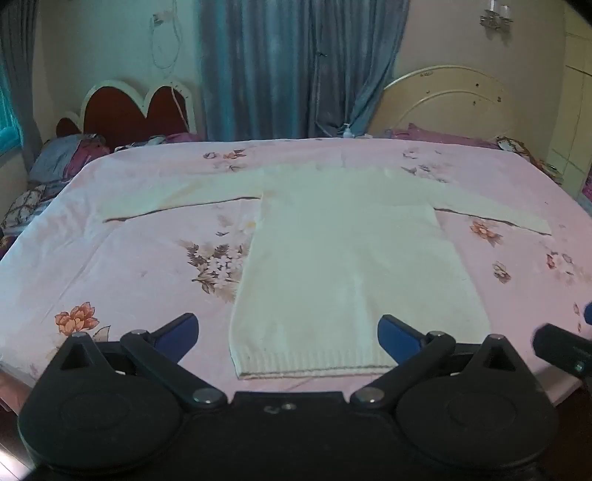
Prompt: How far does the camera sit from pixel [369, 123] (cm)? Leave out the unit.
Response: 176

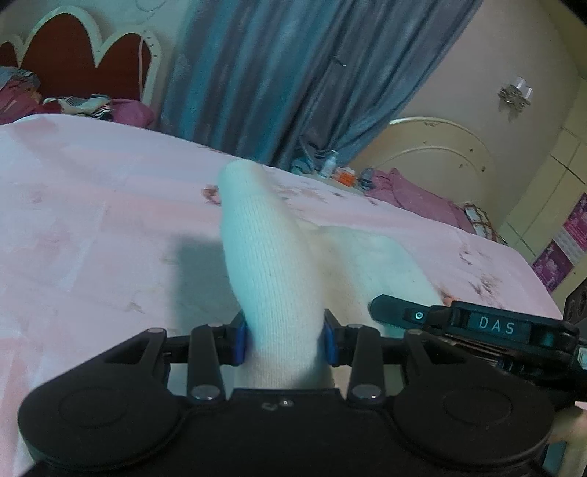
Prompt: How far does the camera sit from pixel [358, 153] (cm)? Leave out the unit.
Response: 158

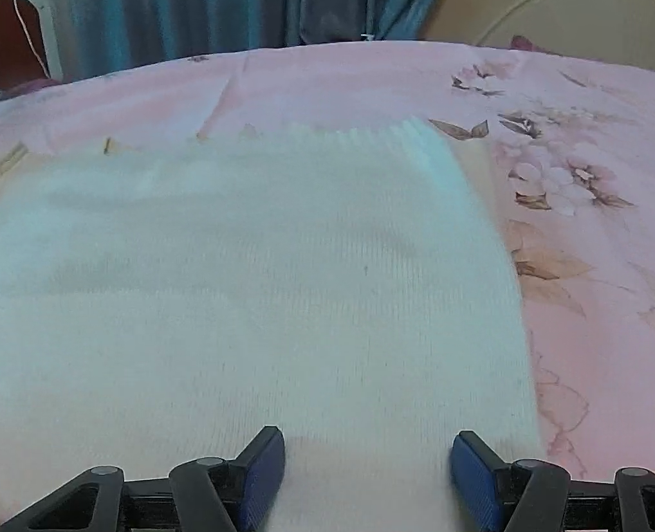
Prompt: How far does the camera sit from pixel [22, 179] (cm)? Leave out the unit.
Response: 31

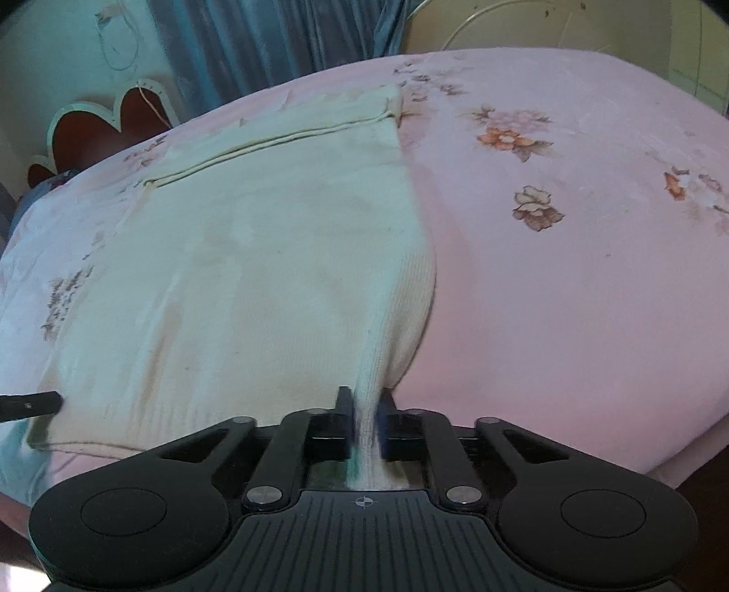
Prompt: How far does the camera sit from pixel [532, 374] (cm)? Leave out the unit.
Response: 15

